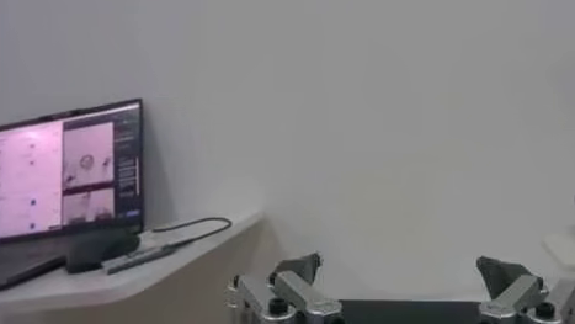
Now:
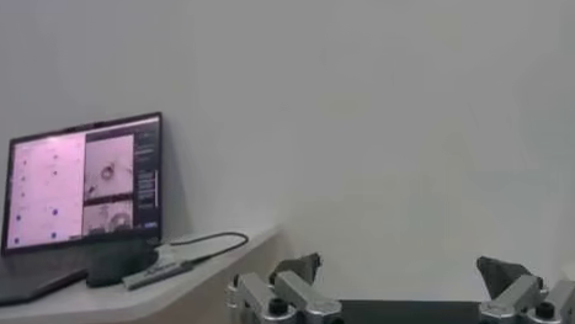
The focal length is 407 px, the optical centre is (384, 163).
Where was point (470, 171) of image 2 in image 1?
[455, 152]
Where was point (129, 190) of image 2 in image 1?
[110, 178]
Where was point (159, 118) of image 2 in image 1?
[139, 105]
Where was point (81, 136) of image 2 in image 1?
[59, 124]
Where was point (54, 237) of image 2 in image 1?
[33, 227]
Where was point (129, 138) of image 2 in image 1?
[109, 126]
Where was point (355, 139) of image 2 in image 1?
[339, 122]
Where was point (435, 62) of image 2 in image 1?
[418, 43]
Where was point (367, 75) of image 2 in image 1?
[350, 58]
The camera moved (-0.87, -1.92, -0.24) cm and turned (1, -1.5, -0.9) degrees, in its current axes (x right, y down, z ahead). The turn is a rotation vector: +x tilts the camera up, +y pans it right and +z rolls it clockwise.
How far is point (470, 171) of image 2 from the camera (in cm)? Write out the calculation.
In image 1: (455, 152)
Lens distortion: small
Corrected for the turn = (455, 152) rotated by (-1, 1.5, 0.9) degrees = (466, 160)
Shift in y = 160 - 171 = -11 px
Pixels from centre = 160 - 163 = -3 px
Depth = (focal length · move down - pixels from centre · move ahead) / shift = (407 · (-1.92) - (-3) · (-0.24)) / (-11) = (-781.44 - 0.72) / (-11) = -782.16 / (-11) = 71.1 cm
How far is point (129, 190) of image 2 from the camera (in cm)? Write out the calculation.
In image 1: (110, 178)
Lens distortion: small
Corrected for the turn = (110, 178) rotated by (-1, 1.5, 0.9) degrees = (125, 181)
Shift in y = 181 - 190 = -9 px, too small to triangulate
Depth ≈ 79.7 cm
